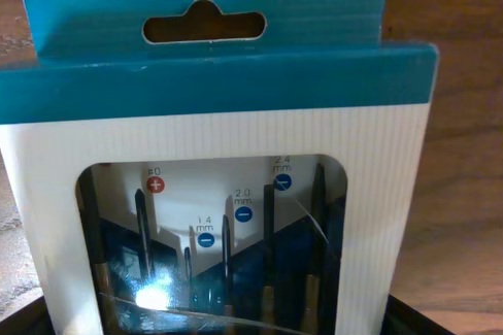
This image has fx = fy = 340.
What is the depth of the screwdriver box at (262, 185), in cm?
6.4
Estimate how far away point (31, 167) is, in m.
0.062
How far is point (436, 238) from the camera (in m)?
0.088
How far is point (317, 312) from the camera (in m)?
0.076
